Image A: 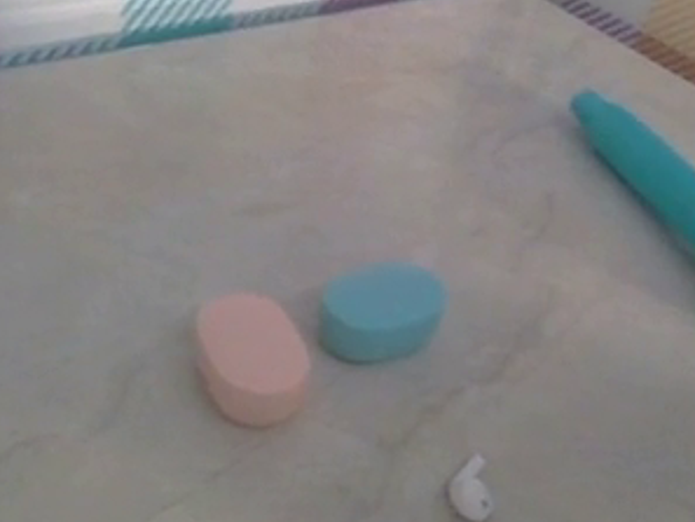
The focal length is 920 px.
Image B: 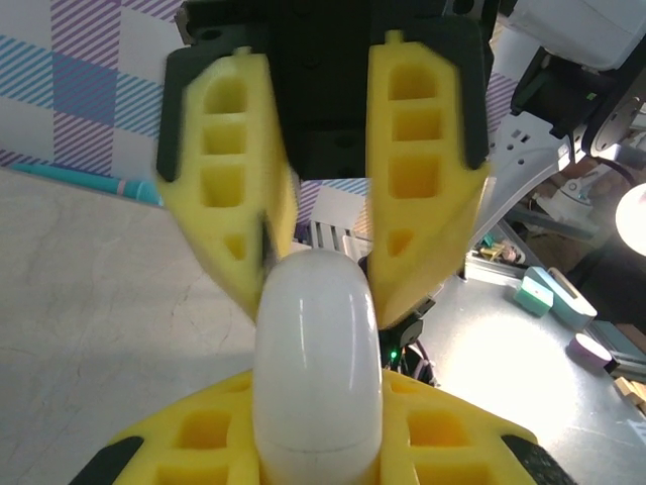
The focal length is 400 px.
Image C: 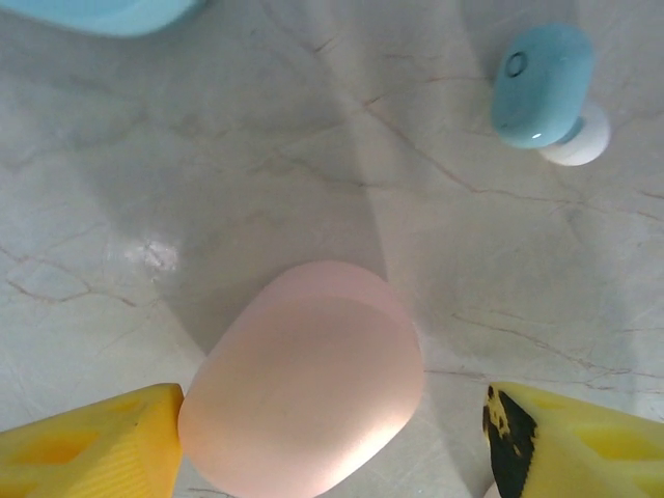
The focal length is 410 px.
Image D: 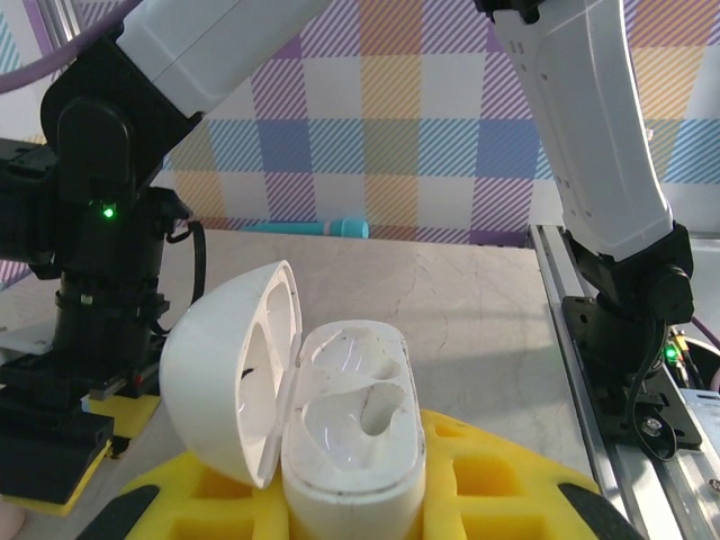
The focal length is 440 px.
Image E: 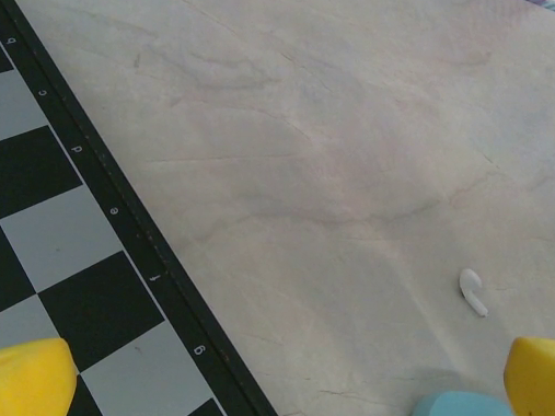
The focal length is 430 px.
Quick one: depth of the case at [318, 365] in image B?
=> I'd estimate 55 mm.
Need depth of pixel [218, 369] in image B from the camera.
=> 418 mm.
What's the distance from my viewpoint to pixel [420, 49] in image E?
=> Its depth is about 400 mm.
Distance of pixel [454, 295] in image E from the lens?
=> About 293 mm.
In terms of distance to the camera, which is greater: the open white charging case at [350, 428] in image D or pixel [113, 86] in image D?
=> pixel [113, 86] in image D
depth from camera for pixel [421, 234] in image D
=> It's roughly 750 mm from the lens.
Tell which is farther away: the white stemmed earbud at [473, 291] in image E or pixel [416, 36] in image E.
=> Pixel [416, 36] in image E is the farther one.
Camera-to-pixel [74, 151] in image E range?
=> 221 mm, roughly.
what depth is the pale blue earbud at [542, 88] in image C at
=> Roughly 71 mm from the viewpoint.
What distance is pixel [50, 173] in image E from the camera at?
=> The camera is 212 mm from pixel [50, 173] in image E.
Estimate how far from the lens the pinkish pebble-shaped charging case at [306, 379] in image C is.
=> About 81 mm from the camera.
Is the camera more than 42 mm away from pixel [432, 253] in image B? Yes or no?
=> yes
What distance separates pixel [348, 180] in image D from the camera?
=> About 733 mm.
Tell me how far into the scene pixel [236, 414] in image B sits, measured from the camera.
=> 68 mm, roughly.
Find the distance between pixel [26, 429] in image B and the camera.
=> Pixel [26, 429] in image B sits about 315 mm away.
